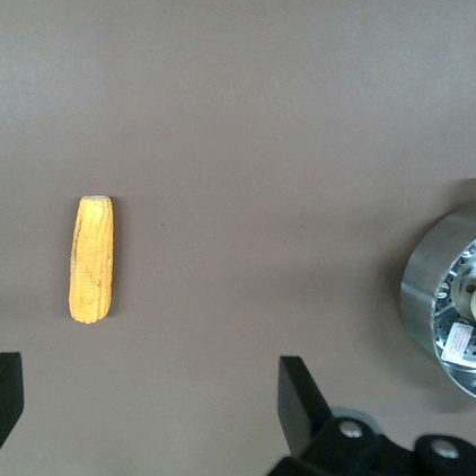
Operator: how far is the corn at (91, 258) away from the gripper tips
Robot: 36.2 cm
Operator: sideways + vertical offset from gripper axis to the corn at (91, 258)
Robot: 9.3 cm to the left / 4.1 cm down
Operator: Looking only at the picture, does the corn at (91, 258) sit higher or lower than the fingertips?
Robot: higher
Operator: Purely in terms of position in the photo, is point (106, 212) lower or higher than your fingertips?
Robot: higher
